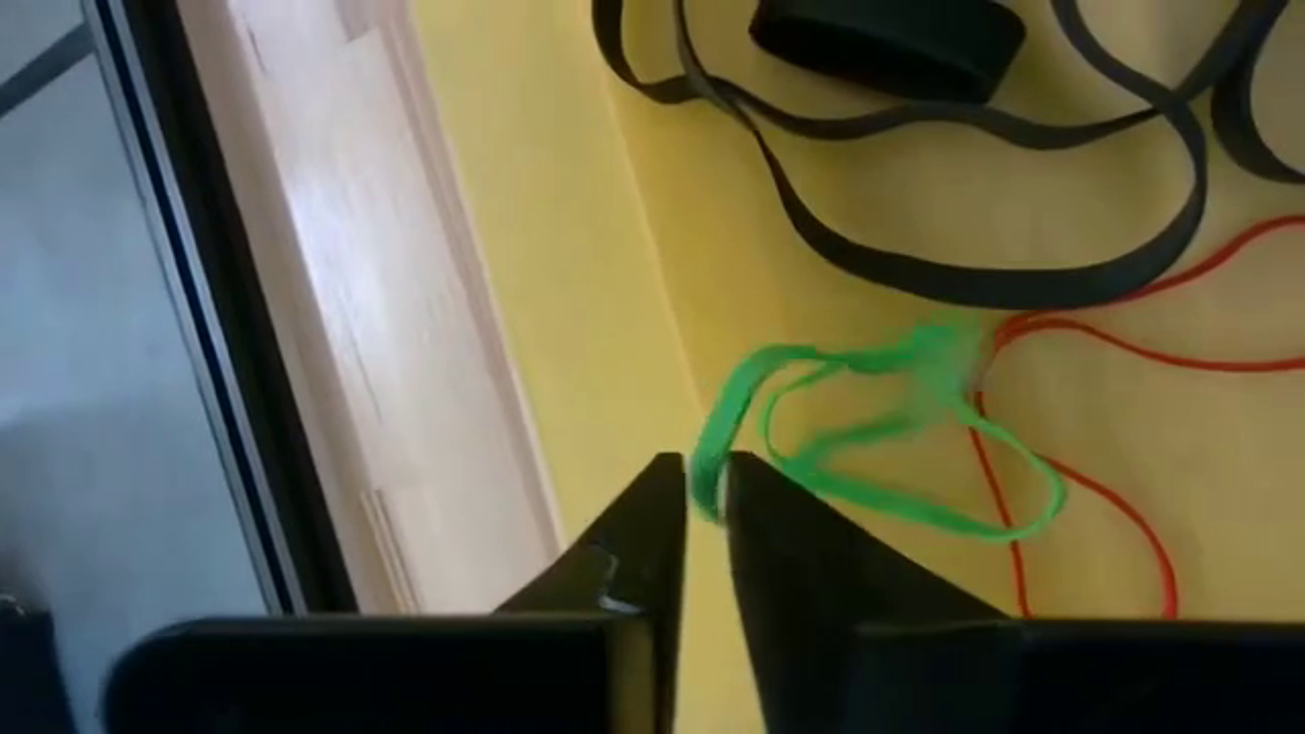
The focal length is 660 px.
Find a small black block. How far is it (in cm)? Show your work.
Pixel: (885, 41)
Endpoints: (767, 51), (1016, 51)
Apparent span = 1016 − 767 = 249 px
True span ≈ 5.2 cm
Depth = focal length × true span / apparent span = 660 × 5.2 / 249 = 13.8 cm
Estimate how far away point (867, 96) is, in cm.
14.7
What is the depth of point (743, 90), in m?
0.156
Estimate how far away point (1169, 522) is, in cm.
13.5
